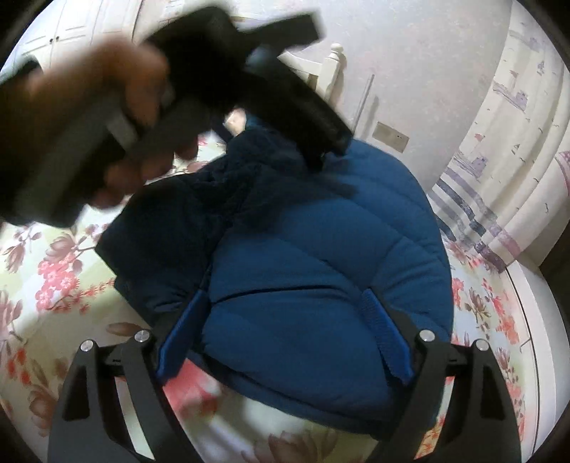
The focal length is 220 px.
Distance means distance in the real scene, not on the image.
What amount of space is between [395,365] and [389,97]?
1068mm

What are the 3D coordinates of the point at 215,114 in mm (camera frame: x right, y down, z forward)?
(-41, -69, 110)

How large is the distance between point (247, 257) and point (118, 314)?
4.71 inches

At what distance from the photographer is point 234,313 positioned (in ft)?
0.341

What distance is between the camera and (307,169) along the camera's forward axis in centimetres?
17.1

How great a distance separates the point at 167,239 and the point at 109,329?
95 millimetres

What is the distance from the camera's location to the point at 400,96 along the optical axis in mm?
755

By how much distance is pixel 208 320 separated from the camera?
101mm

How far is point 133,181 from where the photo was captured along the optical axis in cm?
9.9

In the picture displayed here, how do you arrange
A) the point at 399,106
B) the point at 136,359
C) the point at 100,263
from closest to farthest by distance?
the point at 136,359, the point at 100,263, the point at 399,106

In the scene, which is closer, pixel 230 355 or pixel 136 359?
pixel 136 359

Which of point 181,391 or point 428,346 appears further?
point 181,391

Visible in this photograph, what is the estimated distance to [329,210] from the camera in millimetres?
146

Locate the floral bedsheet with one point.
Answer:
(43, 285)

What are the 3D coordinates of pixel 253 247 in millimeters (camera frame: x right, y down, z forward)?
(-19, 8, 128)

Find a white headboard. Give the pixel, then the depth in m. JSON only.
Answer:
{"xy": [331, 68], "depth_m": 0.767}

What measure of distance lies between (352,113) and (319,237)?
100.0 centimetres

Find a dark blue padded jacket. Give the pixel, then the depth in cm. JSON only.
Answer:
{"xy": [321, 256], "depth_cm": 13.0}

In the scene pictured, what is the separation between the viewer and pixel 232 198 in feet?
0.488

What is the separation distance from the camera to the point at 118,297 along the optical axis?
0.136 m
